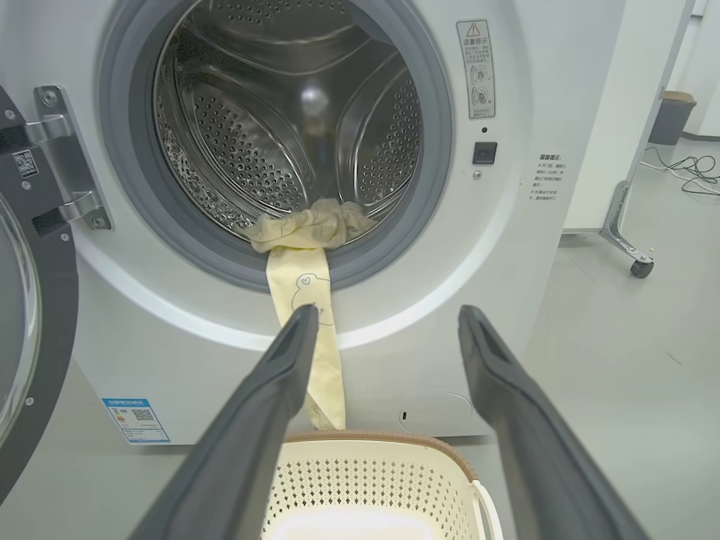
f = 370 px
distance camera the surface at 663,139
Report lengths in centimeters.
236.6
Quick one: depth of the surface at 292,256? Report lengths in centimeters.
46.0
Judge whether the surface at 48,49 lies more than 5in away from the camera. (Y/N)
Y.
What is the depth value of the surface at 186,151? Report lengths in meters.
0.469
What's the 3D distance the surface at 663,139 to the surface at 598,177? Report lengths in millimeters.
2006
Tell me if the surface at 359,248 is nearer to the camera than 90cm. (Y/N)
Y.
